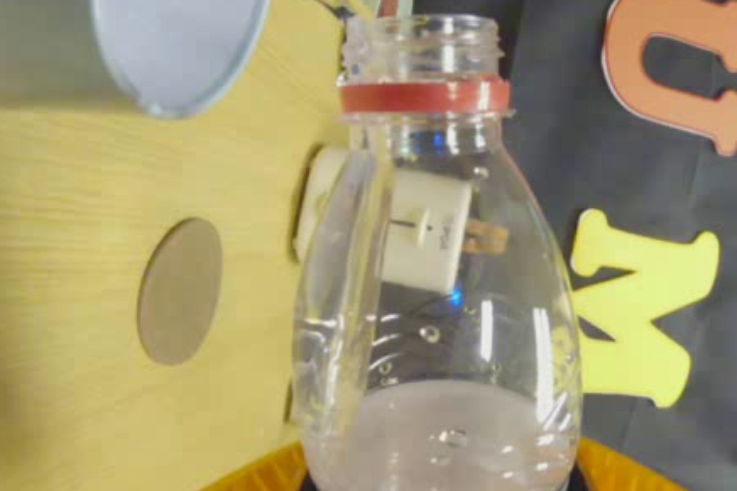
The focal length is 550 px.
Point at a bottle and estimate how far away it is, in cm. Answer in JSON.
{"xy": [436, 391], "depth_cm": 9.6}
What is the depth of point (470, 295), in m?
0.097
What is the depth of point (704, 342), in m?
0.923
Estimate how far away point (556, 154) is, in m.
0.890
